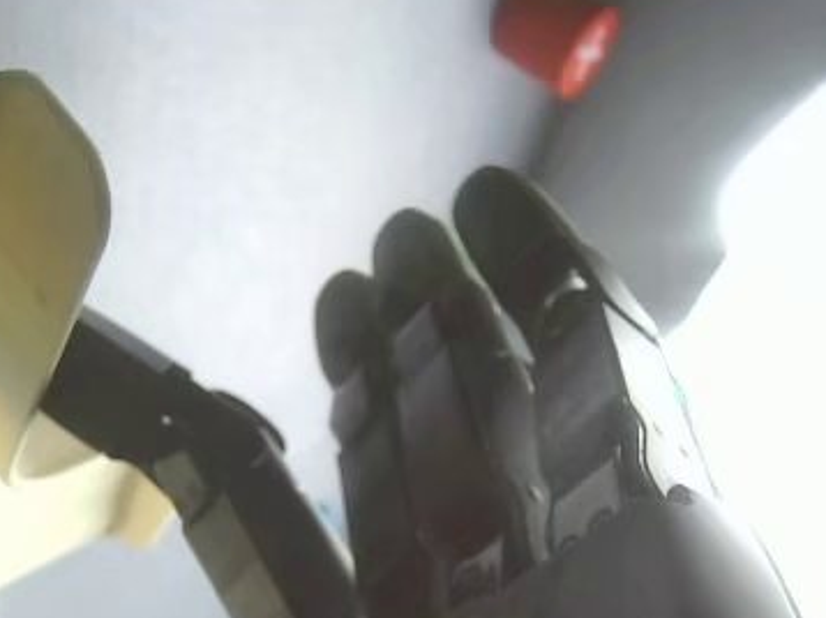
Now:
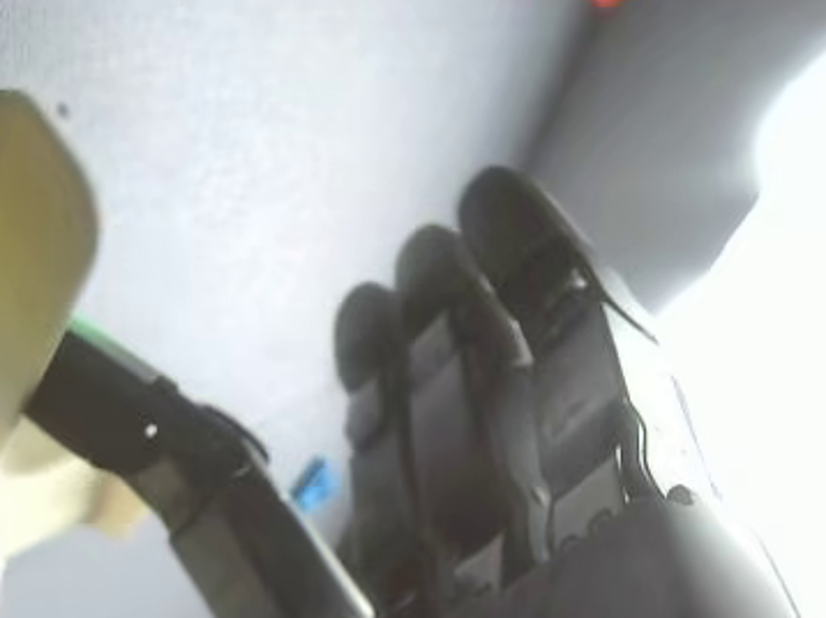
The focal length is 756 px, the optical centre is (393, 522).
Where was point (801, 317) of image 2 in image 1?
[771, 364]
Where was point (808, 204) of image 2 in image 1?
[770, 262]
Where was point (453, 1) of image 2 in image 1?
[427, 99]
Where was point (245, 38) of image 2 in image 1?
[238, 153]
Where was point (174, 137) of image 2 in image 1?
[176, 241]
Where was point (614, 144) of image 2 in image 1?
[588, 209]
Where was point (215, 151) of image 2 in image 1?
[214, 248]
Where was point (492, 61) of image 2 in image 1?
[468, 144]
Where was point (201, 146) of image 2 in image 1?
[201, 246]
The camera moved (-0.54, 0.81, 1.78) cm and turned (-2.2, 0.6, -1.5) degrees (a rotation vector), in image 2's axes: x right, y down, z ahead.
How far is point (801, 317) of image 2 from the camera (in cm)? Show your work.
In image 1: (771, 364)
Lens distortion: small
Corrected for the turn = (771, 364) rotated by (2.2, -0.6, 1.5) degrees = (769, 344)
Shift in x = 769 - 801 = -32 px
Pixels from centre = 769 - 393 = 376 px
Depth = (focal length × move right - pixels from centre × move ahead) / shift = (756 × (-0.54) - 376 × 1.78) / (-32) = (-408.24 - 669.28) / (-32) = -1077.52 / (-32) = 33.7 cm
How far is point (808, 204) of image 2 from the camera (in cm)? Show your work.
In image 1: (770, 262)
Lens distortion: small
Corrected for the turn = (770, 262) rotated by (2.2, -0.6, 1.5) degrees = (772, 241)
Shift in y = 241 - 204 = 37 px
Pixels from centre = 241 - 522 = -281 px
Depth = (focal length × move down - pixels from centre × move ahead) / shift = (756 × 0.81 - (-281) × 1.78) / 37 = (612.36 - (-500.18)) / 37 = 1112.54 / 37 = 30.1 cm
